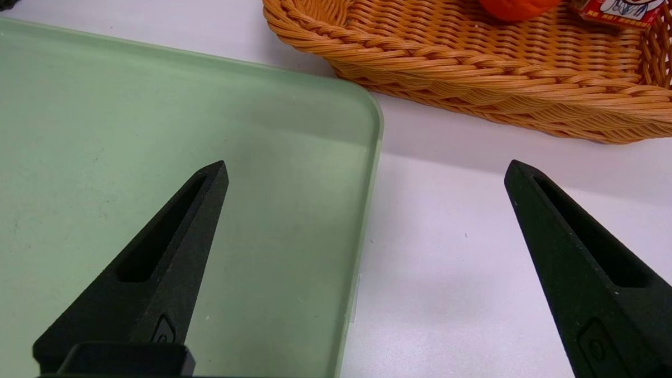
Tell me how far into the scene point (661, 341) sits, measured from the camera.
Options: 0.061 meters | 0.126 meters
0.061 meters
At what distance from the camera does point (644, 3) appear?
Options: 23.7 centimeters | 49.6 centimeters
23.7 centimeters
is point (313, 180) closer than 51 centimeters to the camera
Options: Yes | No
Yes
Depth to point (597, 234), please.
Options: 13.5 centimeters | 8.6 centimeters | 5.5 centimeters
8.6 centimeters
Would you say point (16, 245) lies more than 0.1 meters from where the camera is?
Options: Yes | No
Yes
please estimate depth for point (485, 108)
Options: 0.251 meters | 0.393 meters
0.251 meters
